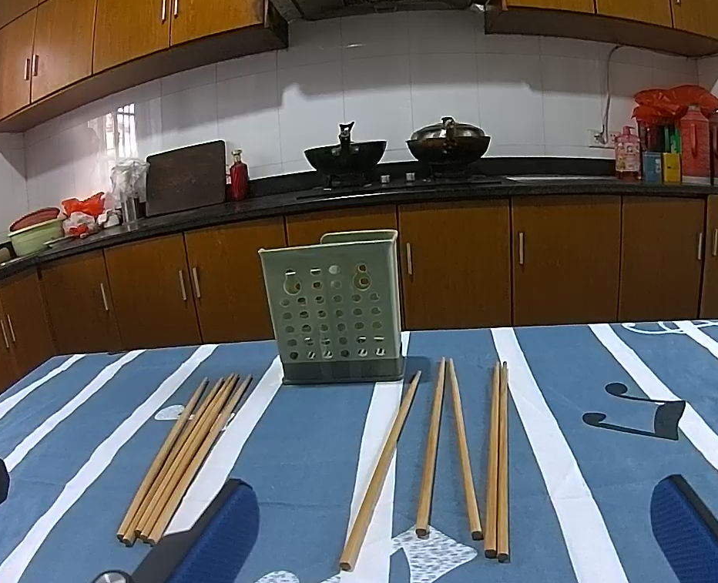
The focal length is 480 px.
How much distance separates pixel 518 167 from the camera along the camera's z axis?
204.8cm

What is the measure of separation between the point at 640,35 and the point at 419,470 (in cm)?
225.1

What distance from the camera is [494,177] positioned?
6.027 ft

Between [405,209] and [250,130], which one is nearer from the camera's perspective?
[405,209]

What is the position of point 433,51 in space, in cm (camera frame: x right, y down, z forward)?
(28.7, -111.5, 196.7)

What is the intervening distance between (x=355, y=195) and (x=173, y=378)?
115.6 centimetres

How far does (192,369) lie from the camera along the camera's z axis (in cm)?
57.6

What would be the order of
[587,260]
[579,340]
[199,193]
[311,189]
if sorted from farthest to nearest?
[199,193]
[311,189]
[587,260]
[579,340]

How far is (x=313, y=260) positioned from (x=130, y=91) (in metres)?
2.270

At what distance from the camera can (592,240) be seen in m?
1.546

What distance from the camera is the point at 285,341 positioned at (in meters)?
0.492

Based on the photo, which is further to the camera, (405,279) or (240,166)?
(240,166)

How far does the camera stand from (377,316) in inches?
18.39

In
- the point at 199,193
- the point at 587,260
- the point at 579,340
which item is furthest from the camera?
the point at 199,193

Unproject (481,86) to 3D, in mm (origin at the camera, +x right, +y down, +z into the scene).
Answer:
(517, -956, 1984)

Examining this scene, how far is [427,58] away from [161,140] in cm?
132.2

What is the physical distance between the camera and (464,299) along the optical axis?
1638 mm

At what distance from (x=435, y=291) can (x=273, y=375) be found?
3.838 ft

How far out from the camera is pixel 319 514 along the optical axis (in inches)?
11.43

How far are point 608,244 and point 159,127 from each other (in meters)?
2.101

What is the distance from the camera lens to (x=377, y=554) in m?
0.247

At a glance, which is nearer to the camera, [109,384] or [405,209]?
[109,384]

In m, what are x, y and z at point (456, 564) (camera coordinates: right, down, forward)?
(0.050, 0.153, 0.230)
